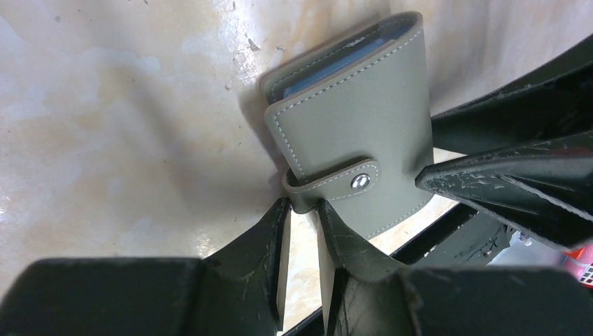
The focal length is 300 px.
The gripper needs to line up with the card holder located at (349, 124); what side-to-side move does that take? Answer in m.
0.020 m to the right
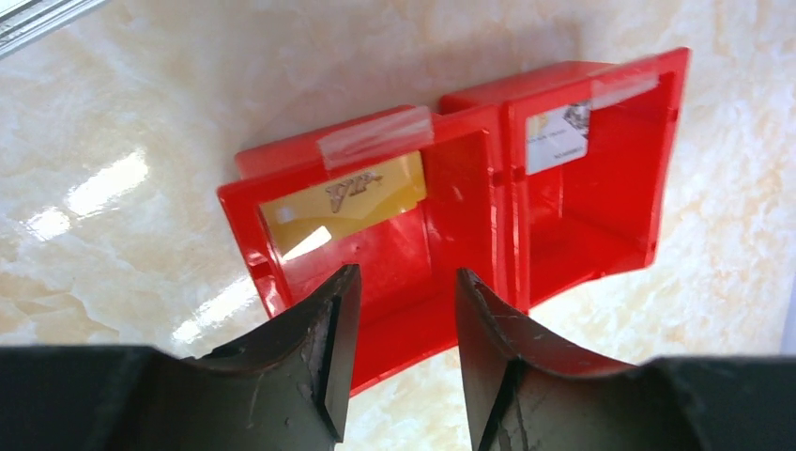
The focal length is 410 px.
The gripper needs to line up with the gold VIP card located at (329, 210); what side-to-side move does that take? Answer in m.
0.042 m to the left
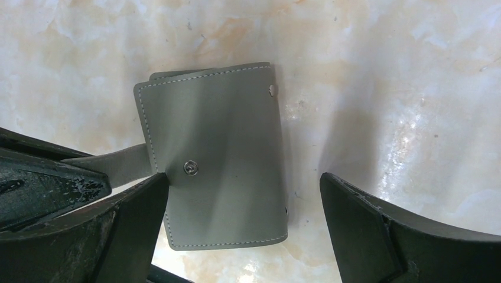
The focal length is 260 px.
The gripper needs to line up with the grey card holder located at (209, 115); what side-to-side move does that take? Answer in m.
0.018 m to the left
